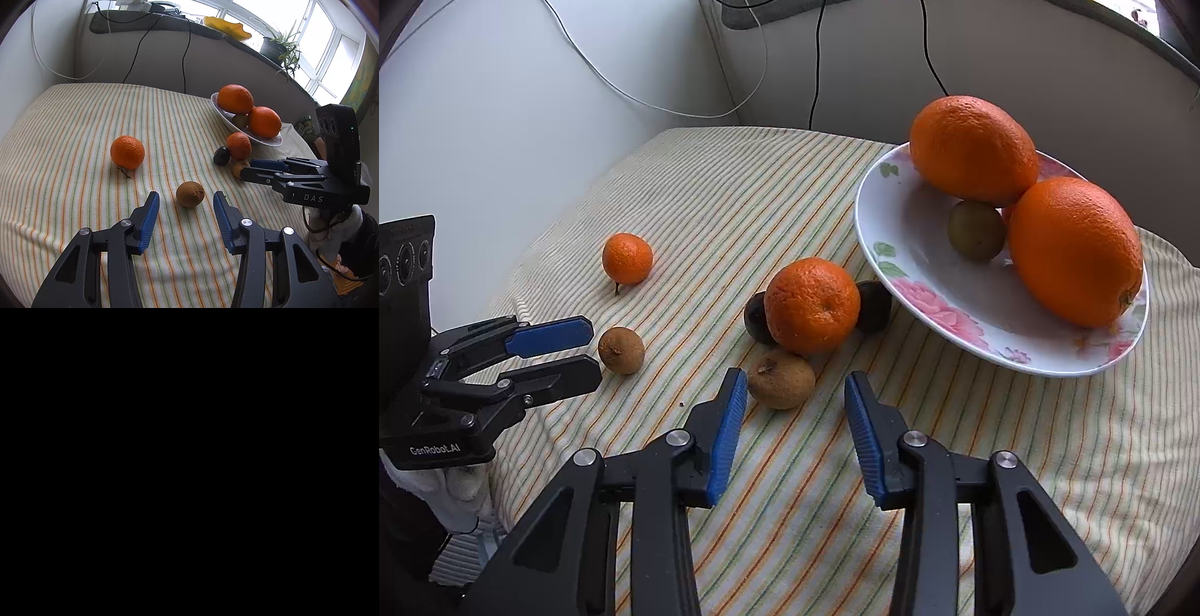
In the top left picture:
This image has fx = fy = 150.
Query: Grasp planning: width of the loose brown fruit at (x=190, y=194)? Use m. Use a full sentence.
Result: The physical width of the loose brown fruit at (x=190, y=194) comes out to 0.027 metres.
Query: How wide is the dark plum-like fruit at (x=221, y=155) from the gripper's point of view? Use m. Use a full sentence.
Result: A grasp on the dark plum-like fruit at (x=221, y=155) requires a jaw opening of about 0.022 metres.
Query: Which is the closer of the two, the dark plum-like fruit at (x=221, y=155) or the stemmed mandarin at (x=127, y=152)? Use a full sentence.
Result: Looking at the dark plum-like fruit at (x=221, y=155) and the stemmed mandarin at (x=127, y=152), what sits nearer the lens is the stemmed mandarin.
